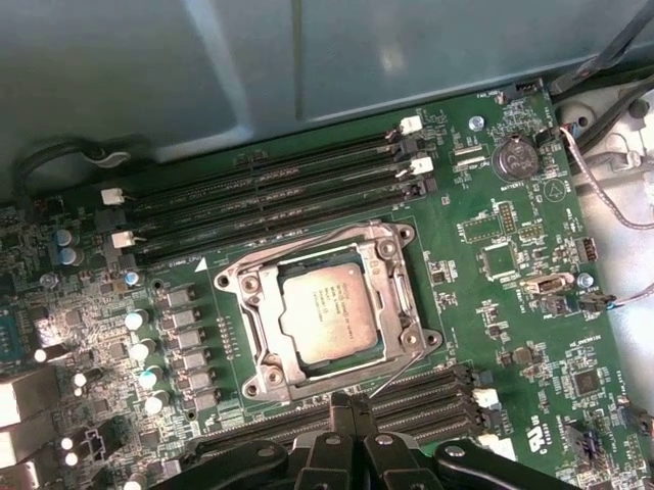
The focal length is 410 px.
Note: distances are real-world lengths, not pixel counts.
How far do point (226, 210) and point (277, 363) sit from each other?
8.0 cm

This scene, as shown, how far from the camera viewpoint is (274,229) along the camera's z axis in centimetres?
20.1

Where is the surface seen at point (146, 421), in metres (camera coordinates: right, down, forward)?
(-0.089, 0.084, 0.196)

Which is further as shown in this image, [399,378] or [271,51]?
[399,378]

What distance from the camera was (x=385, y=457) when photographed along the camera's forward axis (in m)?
0.10

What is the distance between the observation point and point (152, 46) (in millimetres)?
113

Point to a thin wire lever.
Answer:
(405, 370)

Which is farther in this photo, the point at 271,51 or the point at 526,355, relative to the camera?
the point at 526,355

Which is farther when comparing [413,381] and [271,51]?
[413,381]

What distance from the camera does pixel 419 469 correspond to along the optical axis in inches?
3.60

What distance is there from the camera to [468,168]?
211 millimetres

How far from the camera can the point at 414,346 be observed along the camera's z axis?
0.20 meters

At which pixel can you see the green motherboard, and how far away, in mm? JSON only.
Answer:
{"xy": [491, 307], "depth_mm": 209}

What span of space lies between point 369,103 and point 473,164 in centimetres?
6.4

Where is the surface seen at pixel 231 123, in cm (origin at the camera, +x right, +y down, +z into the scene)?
(-4.4, -5.8, 18.3)

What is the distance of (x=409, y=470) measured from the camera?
0.300 ft

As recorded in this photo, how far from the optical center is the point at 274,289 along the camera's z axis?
19.5cm

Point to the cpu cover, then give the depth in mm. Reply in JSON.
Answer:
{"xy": [400, 307], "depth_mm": 199}

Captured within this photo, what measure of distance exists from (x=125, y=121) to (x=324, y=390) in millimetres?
150

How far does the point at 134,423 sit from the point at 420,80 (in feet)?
0.70
